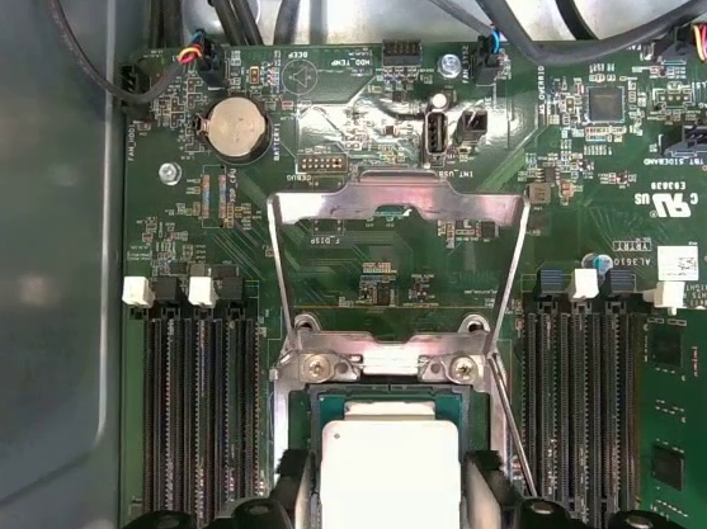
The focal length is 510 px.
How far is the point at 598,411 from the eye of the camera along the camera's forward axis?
0.158 m

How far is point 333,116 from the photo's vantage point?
17.1 cm

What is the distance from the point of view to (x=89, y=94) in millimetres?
157

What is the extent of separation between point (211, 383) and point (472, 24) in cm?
15.6

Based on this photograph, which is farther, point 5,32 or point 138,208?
point 138,208

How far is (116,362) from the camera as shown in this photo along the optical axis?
0.545 feet

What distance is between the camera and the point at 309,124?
0.560 feet

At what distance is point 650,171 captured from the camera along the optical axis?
0.164 metres

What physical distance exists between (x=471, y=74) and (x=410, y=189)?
0.044m

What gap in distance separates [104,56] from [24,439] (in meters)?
0.119

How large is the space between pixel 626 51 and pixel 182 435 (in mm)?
195

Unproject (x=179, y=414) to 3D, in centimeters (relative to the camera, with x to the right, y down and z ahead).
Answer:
(-5.7, 4.9, 16.5)

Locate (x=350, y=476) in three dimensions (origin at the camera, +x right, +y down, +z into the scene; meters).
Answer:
(-0.001, 0.066, 0.154)

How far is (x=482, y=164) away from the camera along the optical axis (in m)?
0.167

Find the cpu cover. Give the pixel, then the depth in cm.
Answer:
(394,197), 16.9 cm

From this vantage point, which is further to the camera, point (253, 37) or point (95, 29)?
point (253, 37)

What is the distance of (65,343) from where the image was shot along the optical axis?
14.4 cm
